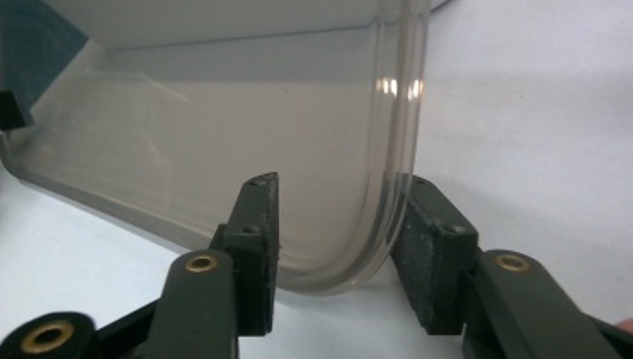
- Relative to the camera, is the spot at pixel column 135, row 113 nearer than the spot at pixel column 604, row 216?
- no
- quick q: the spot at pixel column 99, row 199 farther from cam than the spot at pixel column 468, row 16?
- yes
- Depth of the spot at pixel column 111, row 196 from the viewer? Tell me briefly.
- About 20.3 cm.
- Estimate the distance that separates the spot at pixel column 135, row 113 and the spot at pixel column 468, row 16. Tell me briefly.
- 19.5 cm
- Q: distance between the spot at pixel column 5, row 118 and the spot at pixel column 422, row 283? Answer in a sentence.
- I'd say 26.0 cm.
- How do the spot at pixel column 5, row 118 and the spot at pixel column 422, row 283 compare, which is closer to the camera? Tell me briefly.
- The spot at pixel column 422, row 283, it seems.
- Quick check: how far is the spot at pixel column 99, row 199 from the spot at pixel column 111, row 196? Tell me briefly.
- About 1.1 cm.
